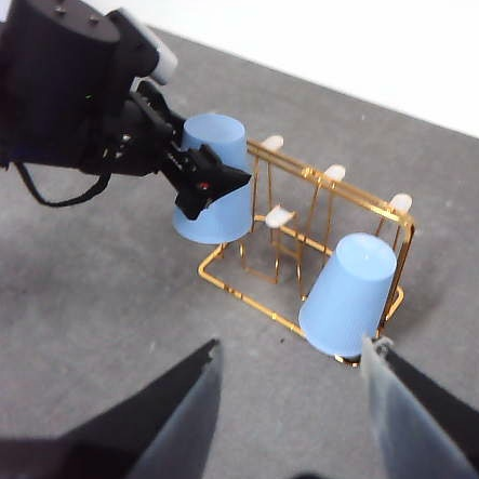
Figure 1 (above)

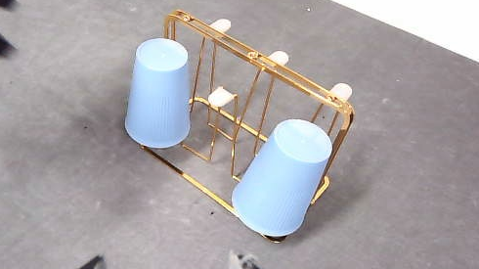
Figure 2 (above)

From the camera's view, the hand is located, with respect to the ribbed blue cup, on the right.
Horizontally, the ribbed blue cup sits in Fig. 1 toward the right.
